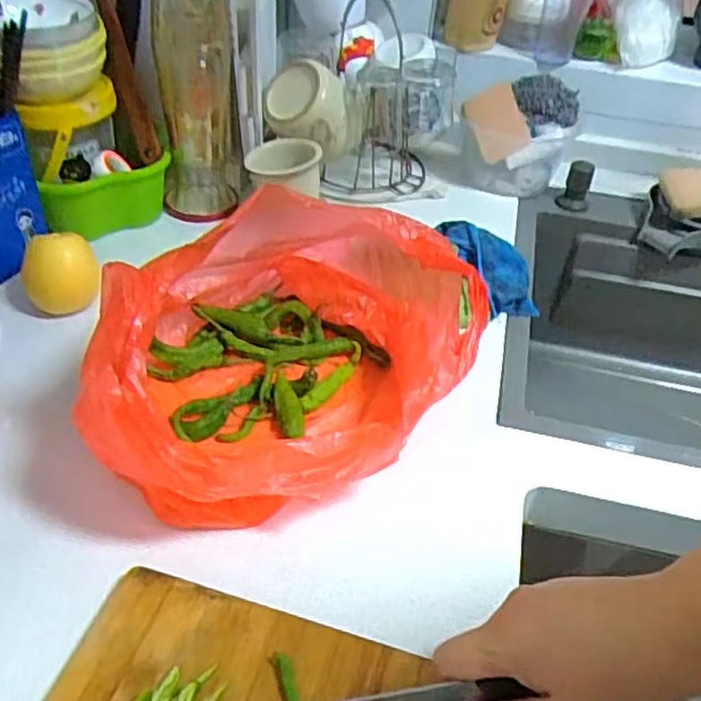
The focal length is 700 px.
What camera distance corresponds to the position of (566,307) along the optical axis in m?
0.931

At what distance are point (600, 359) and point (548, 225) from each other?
21.9 centimetres

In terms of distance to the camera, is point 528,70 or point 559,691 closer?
point 559,691

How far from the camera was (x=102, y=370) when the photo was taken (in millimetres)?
435

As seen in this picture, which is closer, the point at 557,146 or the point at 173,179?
the point at 173,179

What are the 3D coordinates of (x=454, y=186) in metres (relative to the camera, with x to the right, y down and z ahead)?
(0.130, -0.204, 0.870)

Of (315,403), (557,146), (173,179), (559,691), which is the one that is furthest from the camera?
(557,146)

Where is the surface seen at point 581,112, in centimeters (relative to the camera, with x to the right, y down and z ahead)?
(29.7, -30.7, 90.1)

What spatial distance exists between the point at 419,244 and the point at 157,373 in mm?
245

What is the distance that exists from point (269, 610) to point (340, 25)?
26.51 inches

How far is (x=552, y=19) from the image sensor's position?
910 millimetres

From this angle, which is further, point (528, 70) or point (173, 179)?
point (528, 70)

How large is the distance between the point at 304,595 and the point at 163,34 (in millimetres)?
506

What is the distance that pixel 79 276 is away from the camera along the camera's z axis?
0.630 metres

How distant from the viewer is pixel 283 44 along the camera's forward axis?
2.638 feet

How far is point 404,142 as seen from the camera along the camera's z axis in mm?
878

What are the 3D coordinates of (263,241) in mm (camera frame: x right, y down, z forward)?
(-75, -94, 601)

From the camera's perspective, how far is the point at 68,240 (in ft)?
2.042

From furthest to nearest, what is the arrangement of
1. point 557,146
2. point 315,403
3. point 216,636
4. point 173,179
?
point 557,146 → point 173,179 → point 315,403 → point 216,636

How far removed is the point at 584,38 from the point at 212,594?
0.825 meters

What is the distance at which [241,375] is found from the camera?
0.603 metres

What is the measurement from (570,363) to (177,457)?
661mm

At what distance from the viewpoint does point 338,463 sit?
481mm
